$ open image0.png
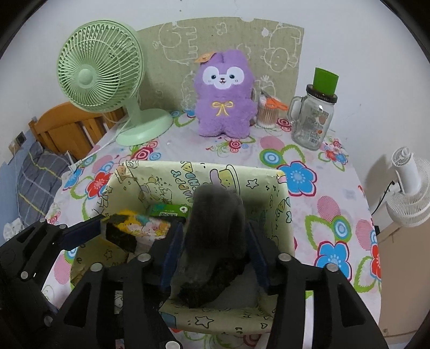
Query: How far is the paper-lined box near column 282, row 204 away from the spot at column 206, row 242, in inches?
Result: 3.1 inches
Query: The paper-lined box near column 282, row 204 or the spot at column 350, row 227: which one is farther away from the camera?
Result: The spot at column 350, row 227
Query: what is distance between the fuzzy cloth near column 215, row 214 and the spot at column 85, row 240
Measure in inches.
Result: 4.7 inches
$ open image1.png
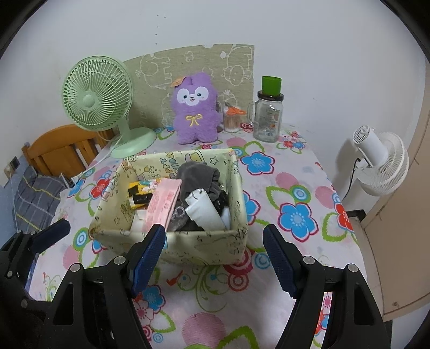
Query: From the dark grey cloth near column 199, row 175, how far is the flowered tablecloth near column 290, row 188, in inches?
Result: 8.2 inches
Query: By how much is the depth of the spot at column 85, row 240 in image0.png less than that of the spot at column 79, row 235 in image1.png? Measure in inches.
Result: 6.0 inches
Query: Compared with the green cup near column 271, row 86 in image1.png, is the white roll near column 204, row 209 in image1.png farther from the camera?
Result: No
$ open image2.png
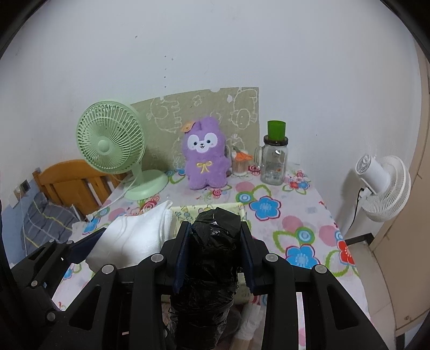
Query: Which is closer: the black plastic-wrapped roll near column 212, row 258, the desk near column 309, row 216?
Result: The black plastic-wrapped roll
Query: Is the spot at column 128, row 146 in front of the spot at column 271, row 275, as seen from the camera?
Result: No
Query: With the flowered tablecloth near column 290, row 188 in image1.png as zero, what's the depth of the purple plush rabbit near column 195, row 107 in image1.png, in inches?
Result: 3.7 inches
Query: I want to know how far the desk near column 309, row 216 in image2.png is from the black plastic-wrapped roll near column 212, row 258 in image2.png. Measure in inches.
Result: 14.3 inches
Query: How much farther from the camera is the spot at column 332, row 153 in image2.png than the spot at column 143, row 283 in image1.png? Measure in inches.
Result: 18.6 inches
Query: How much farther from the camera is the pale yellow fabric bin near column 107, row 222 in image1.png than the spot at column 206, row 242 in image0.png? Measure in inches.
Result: 2.3 inches
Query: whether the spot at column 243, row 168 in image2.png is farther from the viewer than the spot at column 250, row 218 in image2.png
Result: Yes
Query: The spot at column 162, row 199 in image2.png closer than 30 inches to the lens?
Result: Yes
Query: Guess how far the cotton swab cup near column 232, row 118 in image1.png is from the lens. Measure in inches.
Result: 18.5 inches
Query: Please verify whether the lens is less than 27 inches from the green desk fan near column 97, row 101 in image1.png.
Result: Yes
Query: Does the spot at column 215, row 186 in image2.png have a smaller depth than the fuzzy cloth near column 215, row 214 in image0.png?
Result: No
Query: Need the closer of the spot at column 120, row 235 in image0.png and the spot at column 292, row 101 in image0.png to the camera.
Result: The spot at column 120, row 235 in image0.png
